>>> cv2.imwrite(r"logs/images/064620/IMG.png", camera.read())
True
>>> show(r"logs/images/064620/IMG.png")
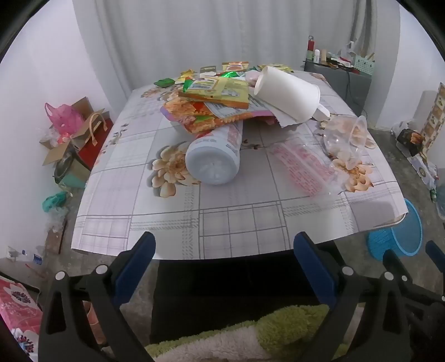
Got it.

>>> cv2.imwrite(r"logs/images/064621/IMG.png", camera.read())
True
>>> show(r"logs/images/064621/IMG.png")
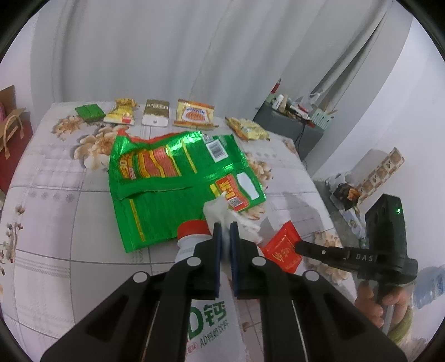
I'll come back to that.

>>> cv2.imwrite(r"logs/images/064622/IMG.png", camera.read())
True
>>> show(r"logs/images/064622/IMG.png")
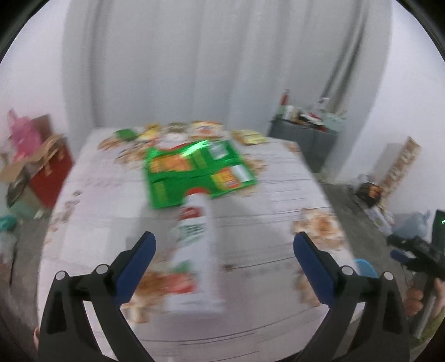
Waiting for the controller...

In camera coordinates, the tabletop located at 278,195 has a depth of 15 inches.
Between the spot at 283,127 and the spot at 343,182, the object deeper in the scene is the spot at 343,182.
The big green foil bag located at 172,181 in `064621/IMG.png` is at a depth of 9 inches.
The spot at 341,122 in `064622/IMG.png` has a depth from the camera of 42 inches.
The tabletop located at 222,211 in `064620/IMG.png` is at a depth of 8 inches.
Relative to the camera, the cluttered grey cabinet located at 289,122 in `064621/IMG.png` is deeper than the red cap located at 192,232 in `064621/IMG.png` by 31 inches.
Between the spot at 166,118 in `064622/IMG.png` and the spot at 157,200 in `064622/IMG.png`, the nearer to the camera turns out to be the spot at 157,200 in `064622/IMG.png`.
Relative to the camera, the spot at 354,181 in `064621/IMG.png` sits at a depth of 55 inches.
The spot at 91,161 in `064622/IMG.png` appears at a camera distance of 14 inches.
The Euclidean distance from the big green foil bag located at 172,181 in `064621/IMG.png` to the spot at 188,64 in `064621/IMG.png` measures 31 inches.
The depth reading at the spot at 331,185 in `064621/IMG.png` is 55 inches.
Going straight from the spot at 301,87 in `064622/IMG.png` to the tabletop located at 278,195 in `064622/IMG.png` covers 46 inches.
